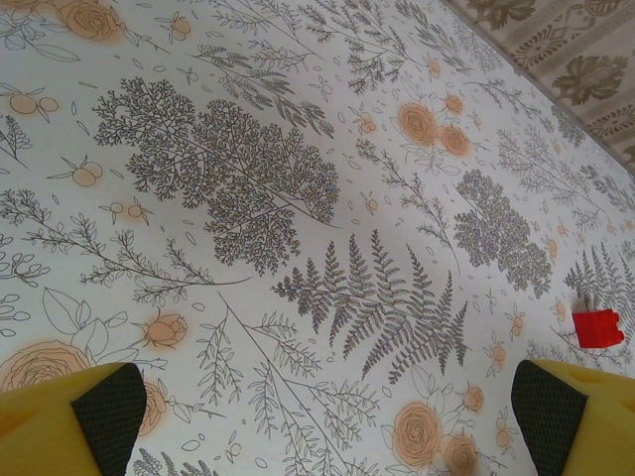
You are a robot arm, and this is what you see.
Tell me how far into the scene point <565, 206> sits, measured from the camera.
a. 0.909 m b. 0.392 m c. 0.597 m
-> b
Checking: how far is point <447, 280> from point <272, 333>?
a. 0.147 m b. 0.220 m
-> a
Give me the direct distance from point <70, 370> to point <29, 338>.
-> 0.024 m
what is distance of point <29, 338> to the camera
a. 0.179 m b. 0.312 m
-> a
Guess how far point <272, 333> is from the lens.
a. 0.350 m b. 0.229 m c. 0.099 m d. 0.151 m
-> b
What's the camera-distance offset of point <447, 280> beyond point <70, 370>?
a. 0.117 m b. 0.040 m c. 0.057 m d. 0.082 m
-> a
